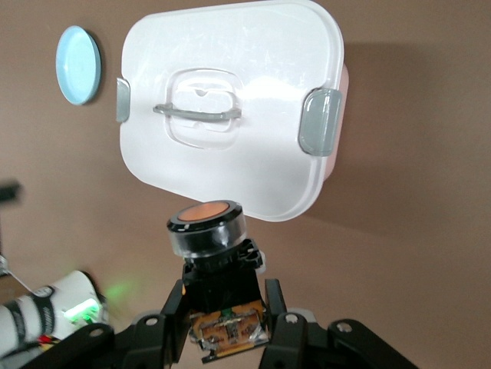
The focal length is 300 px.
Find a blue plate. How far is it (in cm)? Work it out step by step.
Location: (77, 51)
Edges: (78, 27), (78, 104)
Apparent size = 104 − 27 = 77 px
Actual size ≈ 18.7 cm
Distance from the camera = focal length × actual size / apparent size = 300 × 18.7 / 77 = 72.9 cm
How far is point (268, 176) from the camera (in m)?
0.336
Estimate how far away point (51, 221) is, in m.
0.980
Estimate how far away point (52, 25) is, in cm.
81.7
